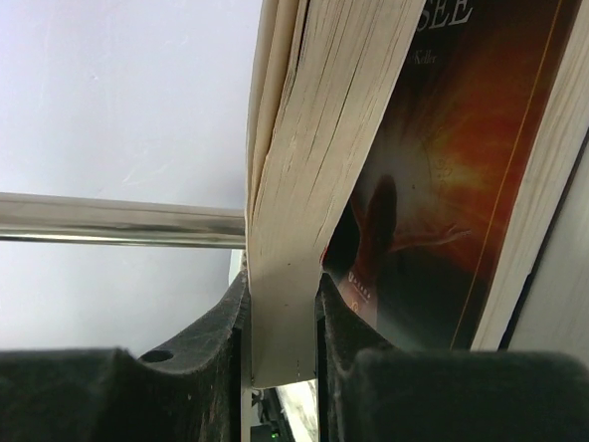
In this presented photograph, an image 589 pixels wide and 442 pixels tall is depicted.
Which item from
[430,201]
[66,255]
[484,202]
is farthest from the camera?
[66,255]

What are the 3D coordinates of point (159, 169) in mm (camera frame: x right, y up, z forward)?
(-199, 76, 584)

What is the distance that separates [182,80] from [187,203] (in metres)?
0.18

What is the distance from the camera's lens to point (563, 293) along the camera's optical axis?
10.2cm

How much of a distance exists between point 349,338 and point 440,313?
0.193ft

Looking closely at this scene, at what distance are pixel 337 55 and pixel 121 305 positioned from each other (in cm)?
67.0

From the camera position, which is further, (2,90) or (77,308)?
(77,308)

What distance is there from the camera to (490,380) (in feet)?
0.10

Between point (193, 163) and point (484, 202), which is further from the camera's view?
point (193, 163)

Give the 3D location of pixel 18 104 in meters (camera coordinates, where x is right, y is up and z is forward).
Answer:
(-0.348, 0.147, 0.501)

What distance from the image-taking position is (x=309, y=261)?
0.379 feet

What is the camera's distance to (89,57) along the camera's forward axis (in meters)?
0.50

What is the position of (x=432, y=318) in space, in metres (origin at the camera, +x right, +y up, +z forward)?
(0.047, -0.033, 0.132)

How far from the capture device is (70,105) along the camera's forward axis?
516mm

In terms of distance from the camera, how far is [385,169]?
0.16 meters

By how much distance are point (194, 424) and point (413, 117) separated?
0.13 metres

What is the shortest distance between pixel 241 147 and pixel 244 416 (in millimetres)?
527

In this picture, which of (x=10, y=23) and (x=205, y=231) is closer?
(x=205, y=231)

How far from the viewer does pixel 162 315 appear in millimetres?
694

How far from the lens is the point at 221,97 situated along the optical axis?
1.843 ft

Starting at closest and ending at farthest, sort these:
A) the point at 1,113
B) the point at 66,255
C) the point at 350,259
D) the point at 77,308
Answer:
the point at 350,259
the point at 1,113
the point at 66,255
the point at 77,308

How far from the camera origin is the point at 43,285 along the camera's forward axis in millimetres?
612

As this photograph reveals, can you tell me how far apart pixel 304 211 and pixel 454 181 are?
0.168ft
